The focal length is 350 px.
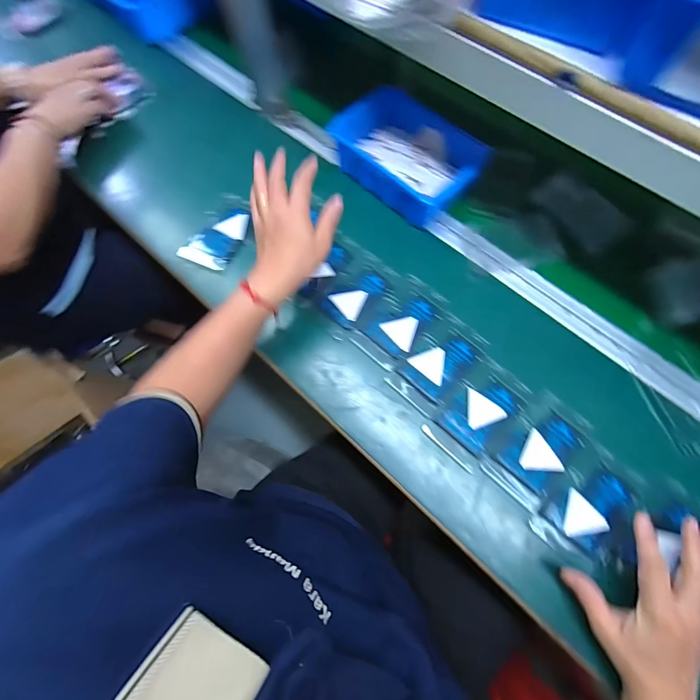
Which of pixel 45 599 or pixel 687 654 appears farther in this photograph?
pixel 687 654

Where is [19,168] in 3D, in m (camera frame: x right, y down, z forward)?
(-0.482, -0.264, 0.504)

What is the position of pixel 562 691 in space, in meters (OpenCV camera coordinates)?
(0.422, 0.679, 0.688)

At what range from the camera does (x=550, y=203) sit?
50.6 centimetres

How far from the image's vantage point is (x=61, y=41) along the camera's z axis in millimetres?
715

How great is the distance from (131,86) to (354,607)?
0.86m

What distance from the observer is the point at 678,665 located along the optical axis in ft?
0.98

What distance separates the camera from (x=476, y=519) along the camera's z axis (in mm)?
398

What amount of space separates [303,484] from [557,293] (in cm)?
45.2

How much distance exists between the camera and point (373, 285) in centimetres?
48.2

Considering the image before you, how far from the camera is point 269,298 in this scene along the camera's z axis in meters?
0.38

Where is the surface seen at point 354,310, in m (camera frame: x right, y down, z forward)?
(0.007, -0.054, 0.471)

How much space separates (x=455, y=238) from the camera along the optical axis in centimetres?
49.9

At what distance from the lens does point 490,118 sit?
21.68 inches

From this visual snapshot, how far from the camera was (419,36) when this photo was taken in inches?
12.81

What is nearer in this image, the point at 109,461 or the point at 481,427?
the point at 109,461

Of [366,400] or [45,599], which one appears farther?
[366,400]

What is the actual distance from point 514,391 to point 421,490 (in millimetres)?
165

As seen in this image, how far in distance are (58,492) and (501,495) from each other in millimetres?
400

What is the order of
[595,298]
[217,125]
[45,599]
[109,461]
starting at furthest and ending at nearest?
[217,125], [595,298], [109,461], [45,599]

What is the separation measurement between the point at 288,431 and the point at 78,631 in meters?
0.90

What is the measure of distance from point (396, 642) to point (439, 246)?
456 millimetres

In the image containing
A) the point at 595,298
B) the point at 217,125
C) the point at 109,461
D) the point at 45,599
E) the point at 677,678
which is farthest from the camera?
the point at 217,125
